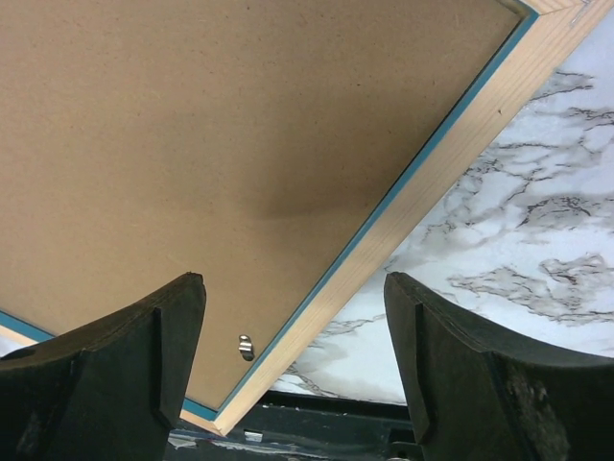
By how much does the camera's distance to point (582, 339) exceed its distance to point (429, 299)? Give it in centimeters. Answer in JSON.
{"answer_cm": 8.2}
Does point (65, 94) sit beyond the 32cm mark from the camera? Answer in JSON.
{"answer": false}
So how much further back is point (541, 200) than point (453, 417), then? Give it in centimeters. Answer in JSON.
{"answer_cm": 7.1}
